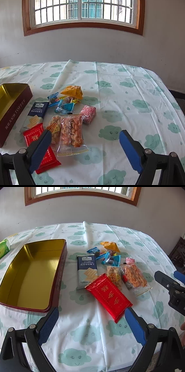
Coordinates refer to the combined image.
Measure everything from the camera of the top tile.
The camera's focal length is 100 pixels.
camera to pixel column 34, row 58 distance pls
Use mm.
Depth: 1202 mm.
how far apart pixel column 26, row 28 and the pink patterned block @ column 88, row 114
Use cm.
Around 147.1 cm.
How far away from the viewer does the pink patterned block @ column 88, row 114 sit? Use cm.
Depth: 24.4 cm.
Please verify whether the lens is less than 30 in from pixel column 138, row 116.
Yes
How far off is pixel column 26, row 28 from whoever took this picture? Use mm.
The depth is 931 mm.
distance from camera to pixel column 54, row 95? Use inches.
Close to 11.6 in.
